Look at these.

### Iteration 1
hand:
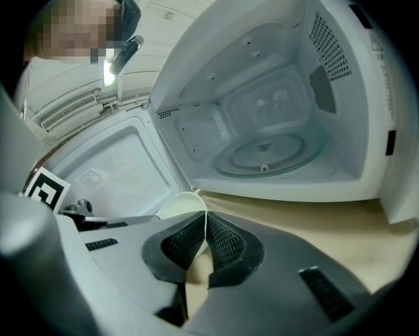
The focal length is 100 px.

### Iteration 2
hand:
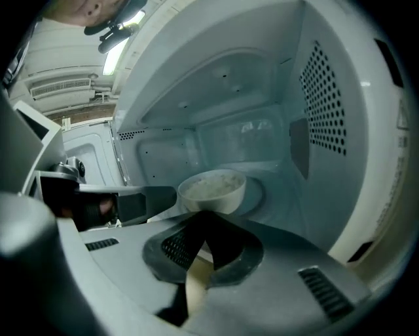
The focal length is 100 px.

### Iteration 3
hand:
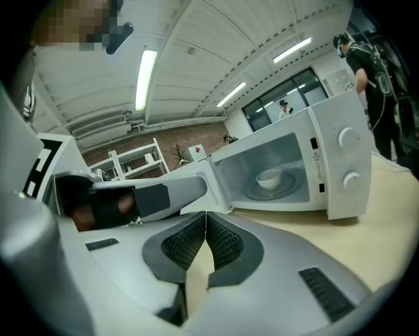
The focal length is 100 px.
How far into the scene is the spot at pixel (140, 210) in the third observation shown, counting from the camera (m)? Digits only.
0.060
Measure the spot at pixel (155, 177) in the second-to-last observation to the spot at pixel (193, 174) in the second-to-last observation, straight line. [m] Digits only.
0.136
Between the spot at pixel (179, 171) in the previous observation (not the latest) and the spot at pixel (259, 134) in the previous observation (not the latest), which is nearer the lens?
spot at pixel (259, 134) in the previous observation (not the latest)
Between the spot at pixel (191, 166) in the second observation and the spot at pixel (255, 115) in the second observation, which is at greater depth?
spot at pixel (191, 166) in the second observation
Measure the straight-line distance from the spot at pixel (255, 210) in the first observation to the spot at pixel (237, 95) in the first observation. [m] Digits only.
0.339
